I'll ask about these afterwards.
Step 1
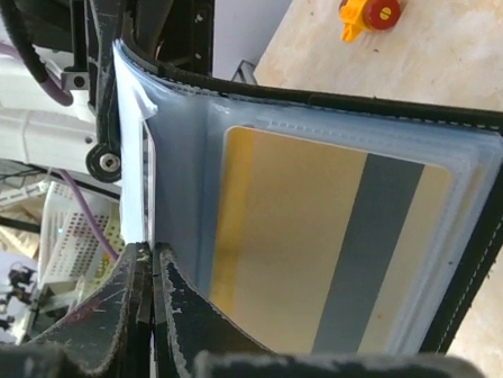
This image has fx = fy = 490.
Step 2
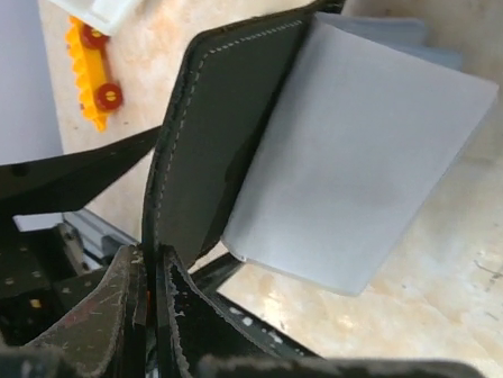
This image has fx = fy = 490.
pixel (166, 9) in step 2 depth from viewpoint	0.367 metres
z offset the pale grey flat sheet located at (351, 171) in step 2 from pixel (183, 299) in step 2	0.083 metres
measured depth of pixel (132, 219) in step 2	0.525 metres
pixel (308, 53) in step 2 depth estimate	0.170 metres
